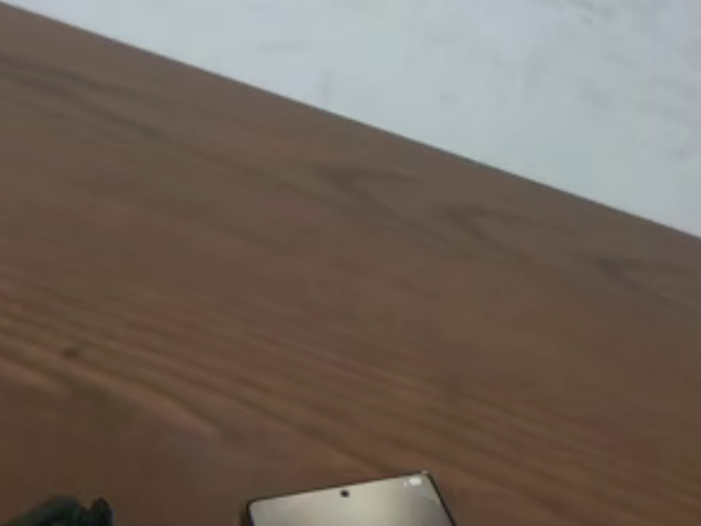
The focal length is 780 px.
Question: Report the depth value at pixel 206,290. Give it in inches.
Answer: Pixel 206,290 sits about 15.1 inches away.

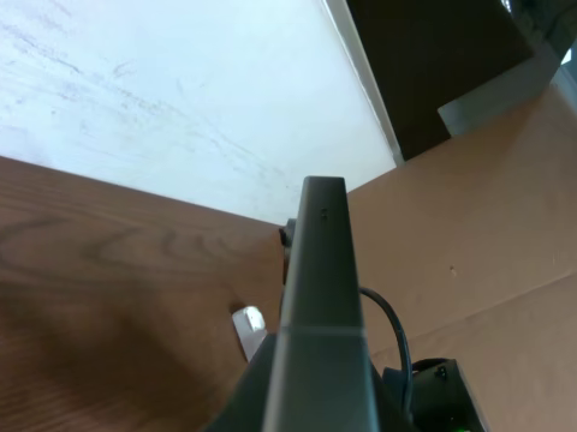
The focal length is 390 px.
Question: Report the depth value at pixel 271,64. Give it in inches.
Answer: Pixel 271,64 sits about 17.6 inches away.

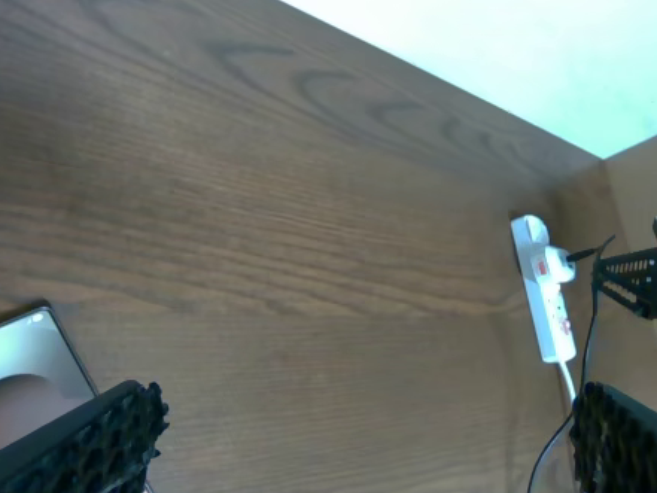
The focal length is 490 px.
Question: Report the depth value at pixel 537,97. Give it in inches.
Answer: Pixel 537,97 sits about 30.6 inches away.

